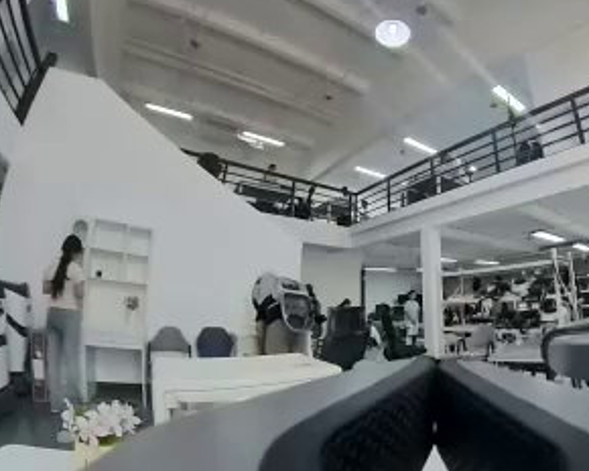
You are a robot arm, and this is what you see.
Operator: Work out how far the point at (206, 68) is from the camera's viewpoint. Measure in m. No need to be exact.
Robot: 7.2 metres
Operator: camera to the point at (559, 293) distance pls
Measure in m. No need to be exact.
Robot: 2.6 metres
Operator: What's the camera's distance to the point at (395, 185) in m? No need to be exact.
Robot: 6.4 metres
